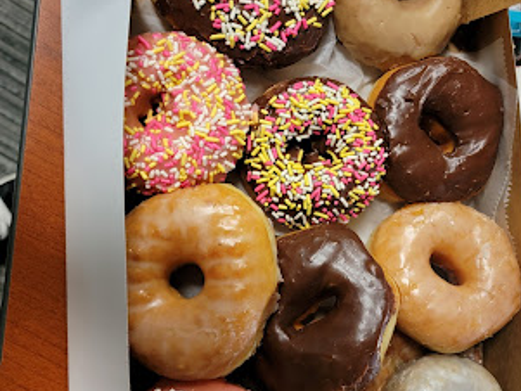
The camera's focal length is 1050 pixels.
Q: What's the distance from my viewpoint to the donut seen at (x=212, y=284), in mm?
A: 492 mm.
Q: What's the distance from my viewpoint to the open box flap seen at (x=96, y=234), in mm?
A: 433 mm.
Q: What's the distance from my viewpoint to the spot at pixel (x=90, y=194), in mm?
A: 429 mm.
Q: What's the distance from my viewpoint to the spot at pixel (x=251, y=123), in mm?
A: 527 mm.
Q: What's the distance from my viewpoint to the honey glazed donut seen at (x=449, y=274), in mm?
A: 583 mm.
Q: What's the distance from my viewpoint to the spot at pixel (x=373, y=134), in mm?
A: 539 mm.
